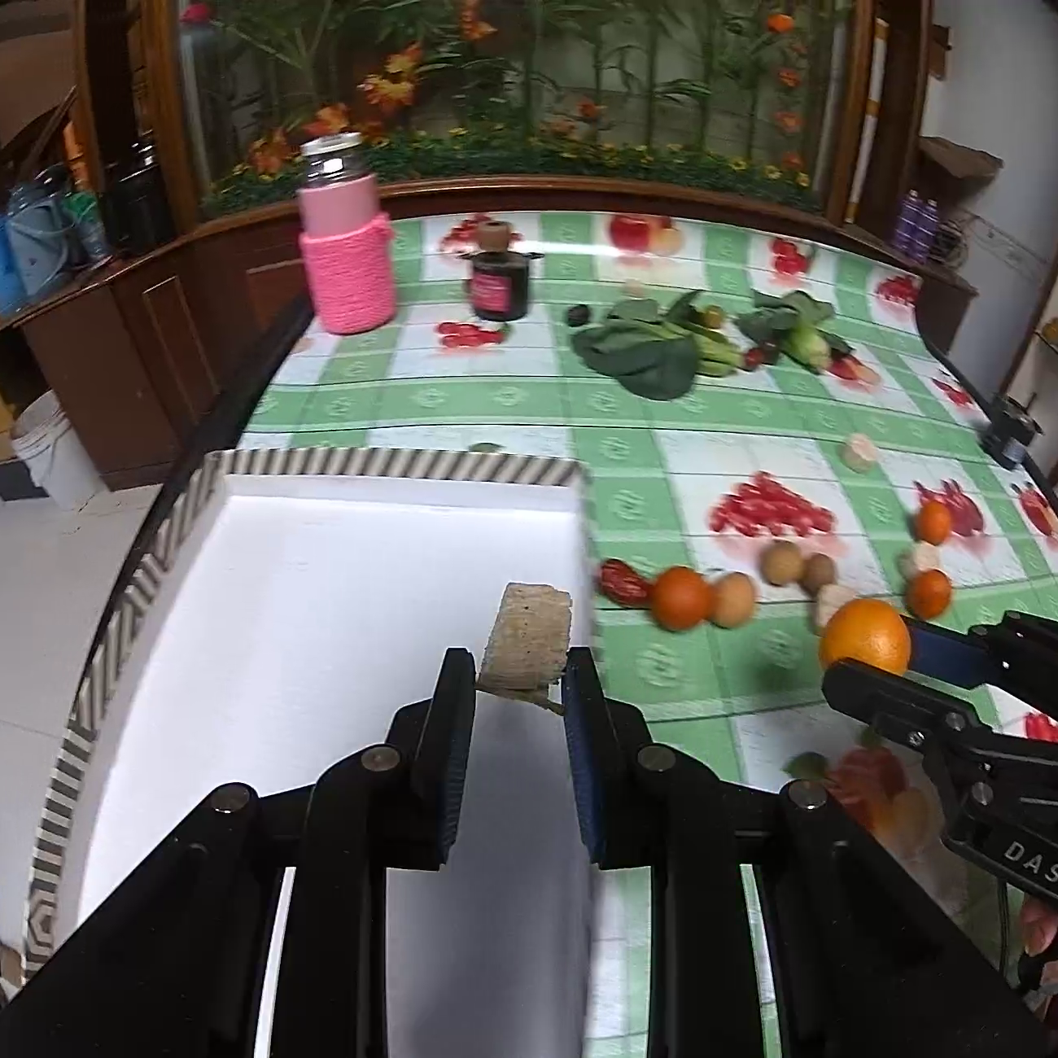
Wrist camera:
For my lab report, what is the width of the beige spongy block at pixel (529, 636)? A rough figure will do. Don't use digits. Two centimetres
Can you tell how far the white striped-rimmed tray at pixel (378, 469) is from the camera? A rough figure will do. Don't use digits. Twenty-seven centimetres
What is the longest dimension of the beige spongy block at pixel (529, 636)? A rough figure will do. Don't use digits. Three centimetres
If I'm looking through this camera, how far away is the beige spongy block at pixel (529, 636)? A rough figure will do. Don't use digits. Eleven centimetres
